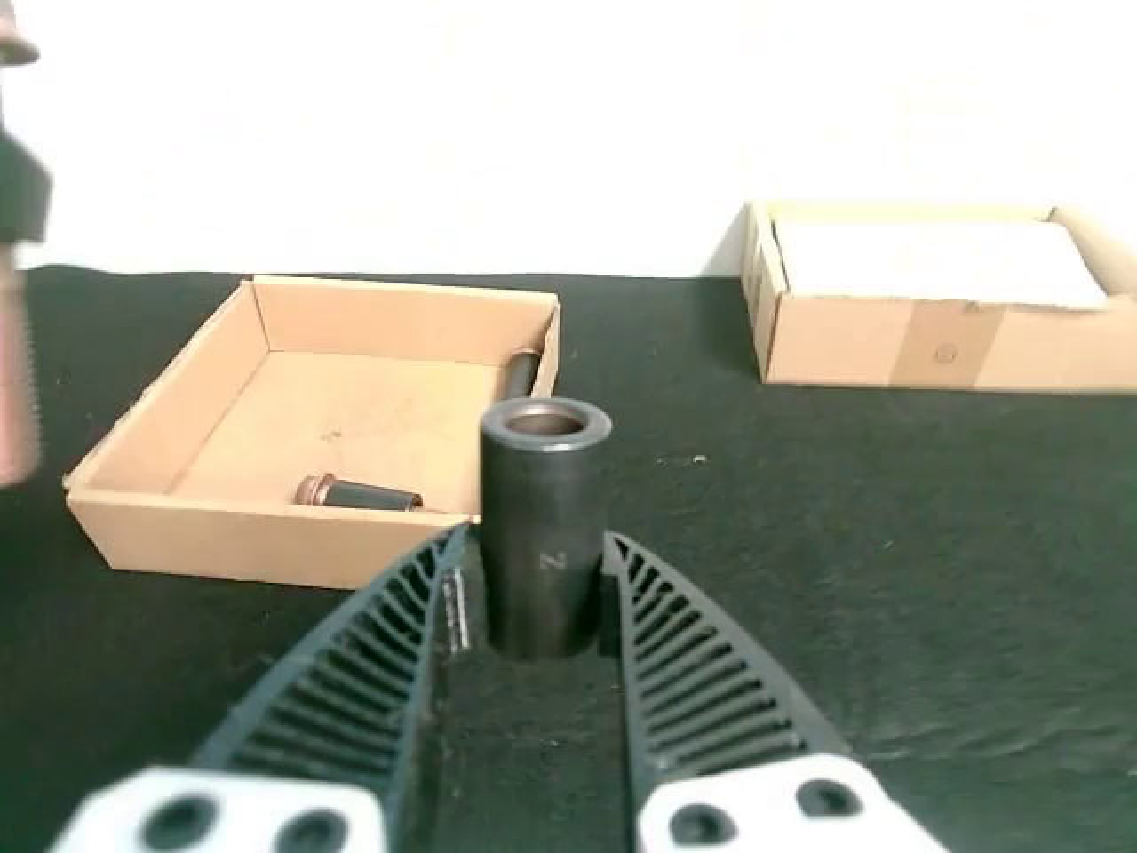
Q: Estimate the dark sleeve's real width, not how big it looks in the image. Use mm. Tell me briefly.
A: Side to side, the width of the dark sleeve is about 19 millimetres.
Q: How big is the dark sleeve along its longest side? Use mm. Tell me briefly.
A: The actual length of the dark sleeve is close to 40 millimetres.
